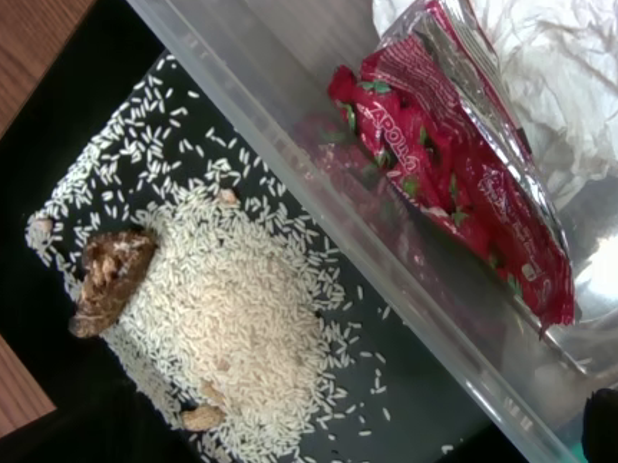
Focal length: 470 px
the surface at column 443, row 36 camera range: 16.2cm
camera proximity the surface at column 307, row 267 vs the surface at column 60, row 288: the surface at column 307, row 267
range the surface at column 501, row 387 to the surface at column 60, row 288: 26.6cm
viewer distance to the surface at column 495, row 377: 11.2cm
lens-to-surface at column 499, row 53 distance: 16.6cm
